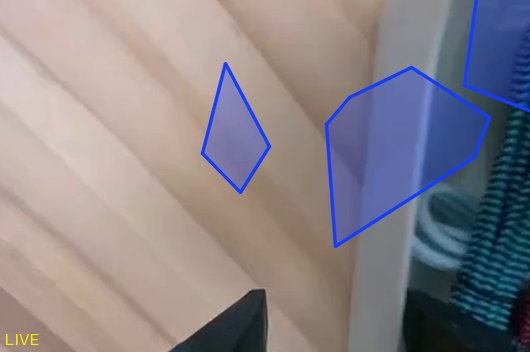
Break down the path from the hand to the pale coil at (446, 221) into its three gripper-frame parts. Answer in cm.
4.1 centimetres to the right, then 0.8 centimetres up, then 4.3 centimetres forward
